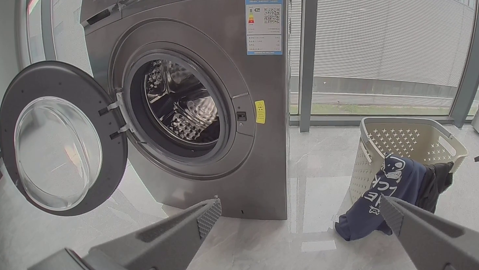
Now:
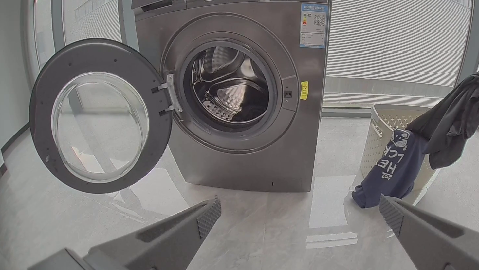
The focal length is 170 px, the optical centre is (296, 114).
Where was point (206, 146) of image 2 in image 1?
[165, 170]
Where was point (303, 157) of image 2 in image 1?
[272, 187]
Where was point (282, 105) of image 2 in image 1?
[236, 129]
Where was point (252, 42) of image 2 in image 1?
[192, 53]
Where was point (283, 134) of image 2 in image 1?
[244, 162]
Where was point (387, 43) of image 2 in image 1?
[383, 43]
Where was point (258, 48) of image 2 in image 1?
[200, 59]
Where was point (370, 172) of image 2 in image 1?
[356, 203]
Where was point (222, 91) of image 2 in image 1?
[192, 103]
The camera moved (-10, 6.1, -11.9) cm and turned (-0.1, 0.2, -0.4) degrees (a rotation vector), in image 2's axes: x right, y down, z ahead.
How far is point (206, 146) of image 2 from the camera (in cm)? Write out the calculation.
Match in image 1: (165, 170)
Lens distortion: too large to triangulate
Depth by eye ≈ 57.7 cm
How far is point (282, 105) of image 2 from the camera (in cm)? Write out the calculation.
Match in image 1: (236, 129)
Lens distortion: small
Corrected for the turn = (236, 129) rotated by (0.1, -0.2, 0.4) degrees = (235, 128)
Shift in x = 235 − 282 = -47 px
Pixels from centre = 235 − 296 = -61 px
Depth = (focal length × move right − pixels from centre × move ahead) ÷ shift = (170 × (-10) − (-61) × (-11.9)) ÷ (-47) = (-1700 − 725.9) ÷ (-47) = -2425.9 ÷ (-47) = 51.6 cm
